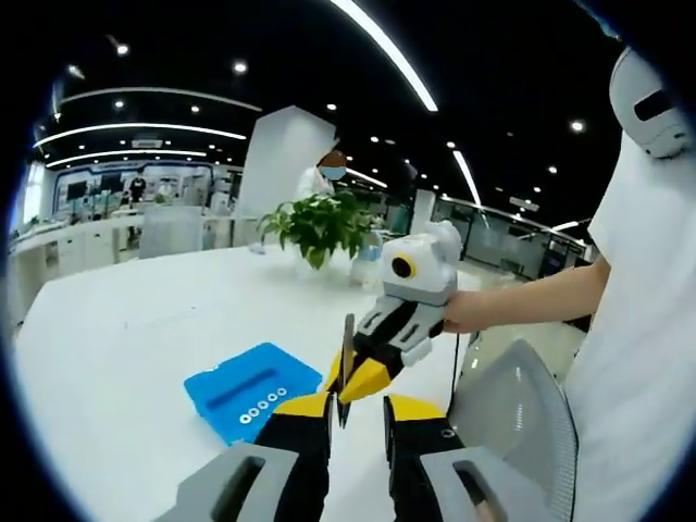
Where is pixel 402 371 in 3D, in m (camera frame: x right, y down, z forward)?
(0.086, 0.175, 0.432)

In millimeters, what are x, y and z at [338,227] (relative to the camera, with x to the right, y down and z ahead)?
(-70, -183, 735)

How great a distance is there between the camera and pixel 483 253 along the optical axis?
4937 millimetres

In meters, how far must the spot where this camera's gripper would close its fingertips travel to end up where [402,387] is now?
0.309

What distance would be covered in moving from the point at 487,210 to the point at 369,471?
582.2 cm

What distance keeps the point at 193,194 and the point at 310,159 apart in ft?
6.101

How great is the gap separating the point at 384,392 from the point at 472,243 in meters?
5.527

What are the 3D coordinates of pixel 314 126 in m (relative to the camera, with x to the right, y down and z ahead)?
(-0.677, -2.351, 2.809)

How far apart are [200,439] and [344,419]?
200 millimetres

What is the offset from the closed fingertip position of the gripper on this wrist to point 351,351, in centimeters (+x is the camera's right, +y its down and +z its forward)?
(-1.1, 0.0, 7.7)

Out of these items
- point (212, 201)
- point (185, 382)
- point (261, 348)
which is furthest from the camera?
point (212, 201)

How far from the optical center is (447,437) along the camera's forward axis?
6.5 centimetres

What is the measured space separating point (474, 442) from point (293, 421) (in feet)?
0.964

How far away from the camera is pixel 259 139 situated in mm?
2832

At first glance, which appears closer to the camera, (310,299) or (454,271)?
(454,271)

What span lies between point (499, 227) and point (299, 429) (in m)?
5.855

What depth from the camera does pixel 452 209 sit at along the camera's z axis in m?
5.158

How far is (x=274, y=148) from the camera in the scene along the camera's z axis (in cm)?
266.4

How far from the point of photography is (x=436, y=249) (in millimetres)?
210

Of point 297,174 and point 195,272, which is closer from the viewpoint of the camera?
point 195,272

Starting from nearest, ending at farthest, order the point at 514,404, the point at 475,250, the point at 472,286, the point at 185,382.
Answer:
the point at 185,382 < the point at 514,404 < the point at 472,286 < the point at 475,250

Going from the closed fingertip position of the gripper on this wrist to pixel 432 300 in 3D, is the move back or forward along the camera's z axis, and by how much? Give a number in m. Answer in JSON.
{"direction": "forward", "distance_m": 0.104}

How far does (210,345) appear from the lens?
1.206 ft

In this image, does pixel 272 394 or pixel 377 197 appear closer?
pixel 272 394

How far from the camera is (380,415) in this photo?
12.28 inches

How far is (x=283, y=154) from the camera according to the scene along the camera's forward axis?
261.7 centimetres

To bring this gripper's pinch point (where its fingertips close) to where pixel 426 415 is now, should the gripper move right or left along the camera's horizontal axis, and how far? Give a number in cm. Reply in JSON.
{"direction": "right", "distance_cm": 2.4}
